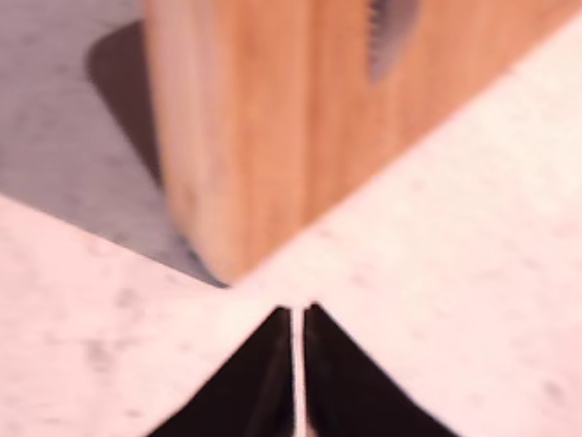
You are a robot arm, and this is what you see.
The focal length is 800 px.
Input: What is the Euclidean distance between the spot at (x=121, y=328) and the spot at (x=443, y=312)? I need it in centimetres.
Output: 11.9 centimetres
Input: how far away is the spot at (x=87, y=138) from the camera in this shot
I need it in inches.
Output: 12.4 inches
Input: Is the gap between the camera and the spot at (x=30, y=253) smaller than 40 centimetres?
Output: yes
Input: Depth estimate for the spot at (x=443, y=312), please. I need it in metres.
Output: 0.306 metres
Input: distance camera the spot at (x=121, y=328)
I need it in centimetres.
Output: 27.6 centimetres
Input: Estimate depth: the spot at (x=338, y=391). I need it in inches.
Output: 4.0 inches
